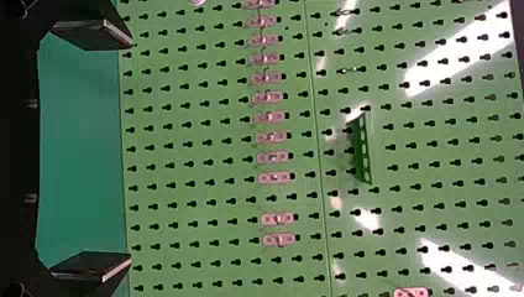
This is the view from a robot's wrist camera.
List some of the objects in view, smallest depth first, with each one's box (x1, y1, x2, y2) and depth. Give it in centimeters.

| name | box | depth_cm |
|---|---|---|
| pink plastic connector | [263, 233, 297, 248] | 64.1 |
| pink plastic connector | [261, 213, 295, 226] | 64.8 |
| pink plastic connector | [258, 172, 293, 184] | 65.6 |
| pink plastic connector | [257, 151, 289, 165] | 65.6 |
| pink plastic connector | [257, 131, 287, 144] | 65.9 |
| pink plastic connector | [253, 110, 285, 124] | 66.5 |
| pink plastic connector | [252, 90, 284, 104] | 66.7 |
| pink plastic connector | [251, 72, 285, 85] | 67.1 |
| pink plastic connector | [250, 53, 281, 66] | 67.4 |
| pink plastic connector | [247, 35, 279, 47] | 67.7 |
| pink plastic connector | [246, 15, 278, 28] | 67.9 |

